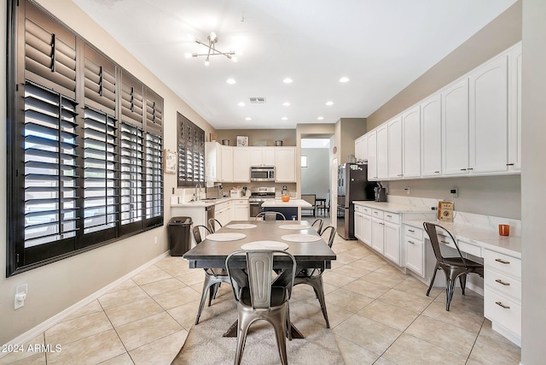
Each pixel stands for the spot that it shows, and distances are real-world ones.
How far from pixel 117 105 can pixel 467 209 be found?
4.50 metres

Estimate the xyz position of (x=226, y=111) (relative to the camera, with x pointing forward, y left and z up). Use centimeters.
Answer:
(585, 113, 173)

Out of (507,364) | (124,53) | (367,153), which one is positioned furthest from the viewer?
(367,153)

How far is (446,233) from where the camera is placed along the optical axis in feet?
8.59

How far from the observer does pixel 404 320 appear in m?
2.26

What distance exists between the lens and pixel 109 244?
2.83 m

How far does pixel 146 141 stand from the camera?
3.58 metres

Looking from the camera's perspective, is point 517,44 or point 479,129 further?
point 479,129

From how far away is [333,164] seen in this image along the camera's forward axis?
7.56 metres

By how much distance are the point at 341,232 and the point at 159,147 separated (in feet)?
14.1

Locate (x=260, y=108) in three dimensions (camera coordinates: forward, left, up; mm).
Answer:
(5633, 291, 1724)

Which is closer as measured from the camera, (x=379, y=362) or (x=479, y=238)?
(x=379, y=362)

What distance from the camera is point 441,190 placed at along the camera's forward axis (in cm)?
342

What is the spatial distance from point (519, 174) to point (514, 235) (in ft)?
1.94

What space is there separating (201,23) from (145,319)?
122 inches

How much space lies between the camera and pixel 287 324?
1942 mm

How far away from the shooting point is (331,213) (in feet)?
24.9

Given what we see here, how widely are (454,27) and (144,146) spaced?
4211mm

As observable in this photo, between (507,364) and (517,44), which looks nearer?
(507,364)

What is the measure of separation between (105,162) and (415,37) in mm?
3915

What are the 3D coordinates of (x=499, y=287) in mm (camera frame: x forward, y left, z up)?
(1935, -1828, -847)

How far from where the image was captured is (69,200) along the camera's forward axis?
7.25ft

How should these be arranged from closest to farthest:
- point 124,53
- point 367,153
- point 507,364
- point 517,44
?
point 507,364 < point 517,44 < point 124,53 < point 367,153
